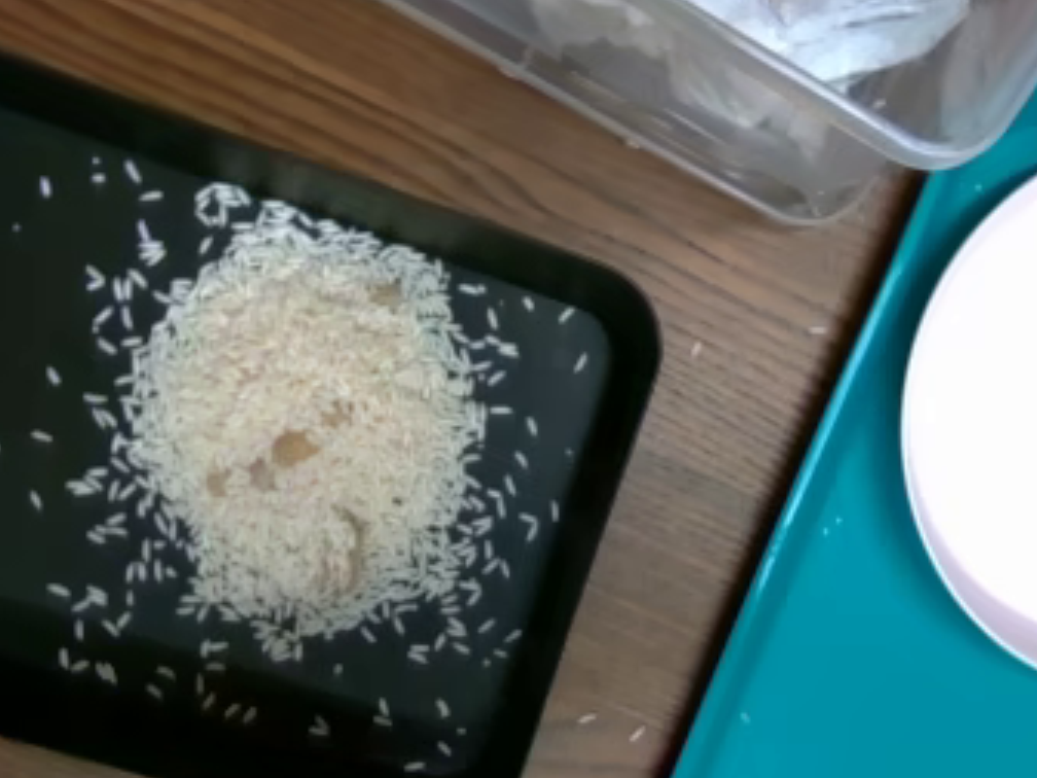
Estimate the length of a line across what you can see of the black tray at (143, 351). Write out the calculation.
Real size ≈ 20.0 cm
Edges: (33, 738), (207, 129)
Apparent size = sqrt((207 - 33)^2 + (738 - 129)^2) = 633 px
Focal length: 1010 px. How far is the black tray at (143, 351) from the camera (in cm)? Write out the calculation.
Distance = focal length * real size / apparent size = 1010 * 20.0 / 633 = 31.9 cm
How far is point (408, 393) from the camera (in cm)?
32.4
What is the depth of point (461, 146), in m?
0.323
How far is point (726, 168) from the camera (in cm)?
32.5
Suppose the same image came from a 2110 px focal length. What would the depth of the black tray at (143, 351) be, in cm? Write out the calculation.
Distance = focal length * real size / apparent size = 2110 * 20.0 / 633 = 66.7 cm
